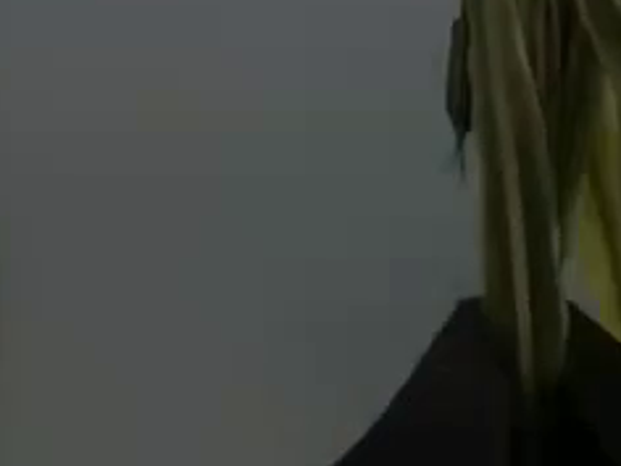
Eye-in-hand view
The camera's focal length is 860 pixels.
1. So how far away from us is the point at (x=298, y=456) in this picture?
20 centimetres
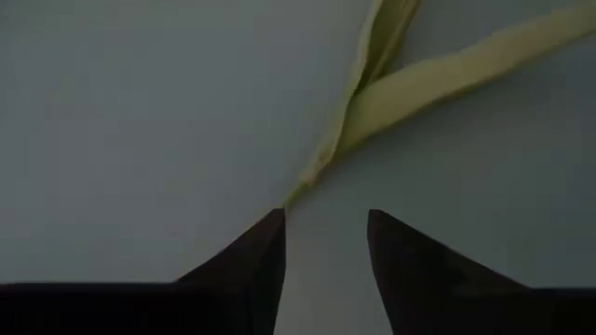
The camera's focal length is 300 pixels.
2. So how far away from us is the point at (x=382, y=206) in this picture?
13 centimetres
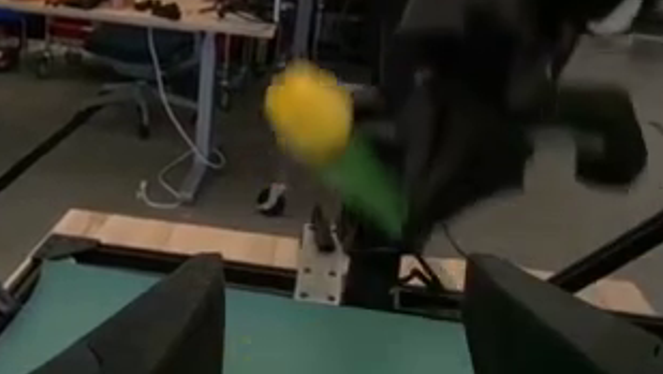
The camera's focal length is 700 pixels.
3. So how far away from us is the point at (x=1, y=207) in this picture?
281 centimetres
